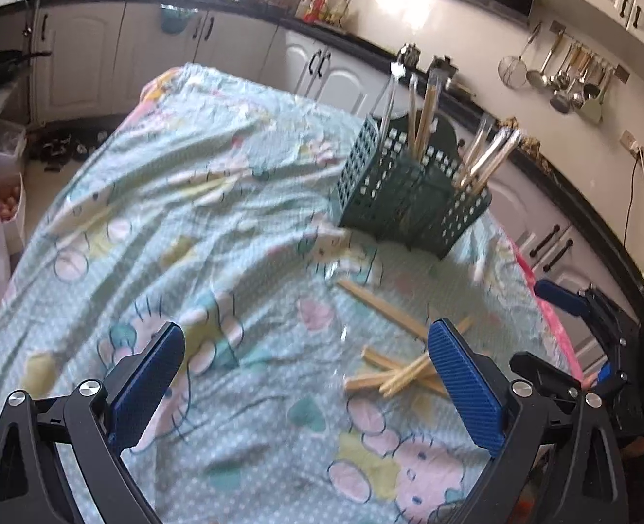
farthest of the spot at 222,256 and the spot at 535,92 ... spot at 535,92
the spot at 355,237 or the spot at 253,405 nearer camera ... spot at 253,405
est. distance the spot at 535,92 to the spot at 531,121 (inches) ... 5.8
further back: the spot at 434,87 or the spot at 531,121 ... spot at 531,121
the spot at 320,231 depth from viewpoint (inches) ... 12.2
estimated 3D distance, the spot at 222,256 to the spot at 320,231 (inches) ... 4.3
